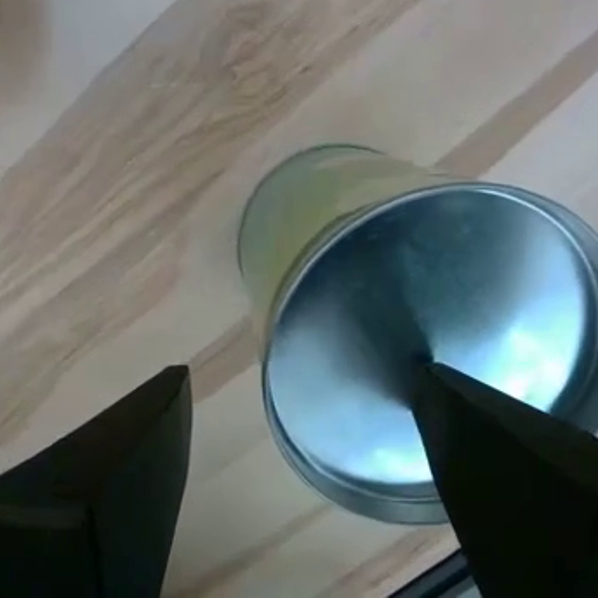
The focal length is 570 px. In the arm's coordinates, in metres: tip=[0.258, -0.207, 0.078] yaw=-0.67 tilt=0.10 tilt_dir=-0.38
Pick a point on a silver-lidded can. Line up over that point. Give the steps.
Silver-lidded can: at (438, 348)
Going straight down, the gripper lands at: (301, 380)
Gap right in the picture ≈ 0.028 m
Gap up in the picture ≈ 0.005 m
Picture right, in the arm's axes = (cos(yaw), sin(yaw)) = (cos(-0.67), sin(-0.67)) = (0.784, -0.621)
Picture up, in the arm's axes = (-sin(yaw), cos(yaw)) = (0.621, 0.784)
Move = gap right × picture right + gap up × picture up = 0.028 × (0.784, -0.621) + 0.005 × (0.621, 0.784) = (0.025, -0.013) m
New position = tip + move = (0.258, -0.207) + (0.025, -0.013) = (0.283, -0.220) m
Distance to move = √(0.025² + (-0.013)²) = 0.028 m
Already lined up (within 0.02 m)? 0.028 ≥ 0.02, so no
